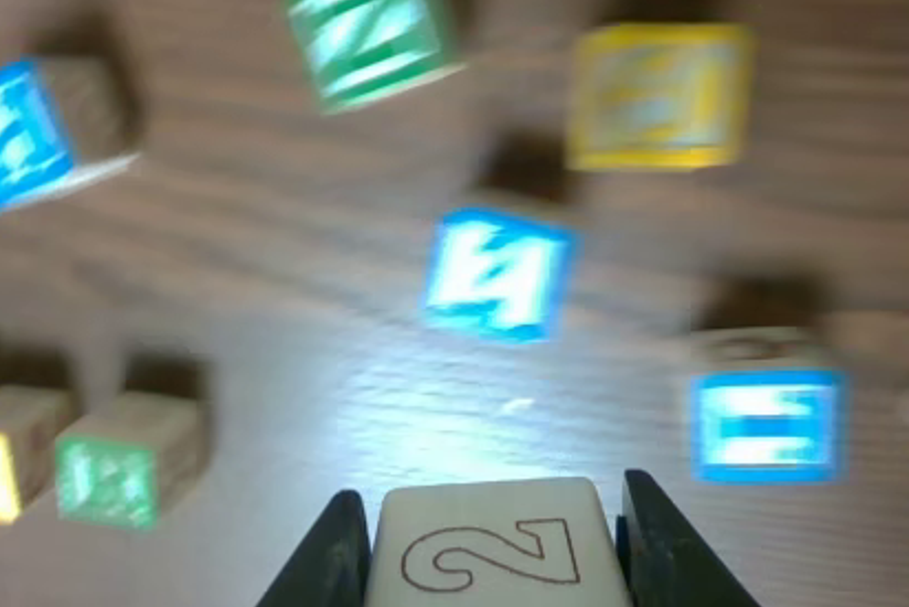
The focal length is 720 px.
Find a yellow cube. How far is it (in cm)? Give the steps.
Pixel: (662, 73)
Edge pixels: (660, 25), (660, 168)
Size in the image = 168 − 25 = 143 px
Physical size ≈ 3.1 cm
Distance from the camera = focal length × physical size / size in the image = 720 × 3.1 / 143 = 15.6 cm
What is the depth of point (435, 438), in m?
0.224
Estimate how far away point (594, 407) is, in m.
0.212
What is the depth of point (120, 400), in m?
0.234
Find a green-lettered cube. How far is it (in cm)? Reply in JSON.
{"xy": [369, 14], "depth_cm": 16.2}
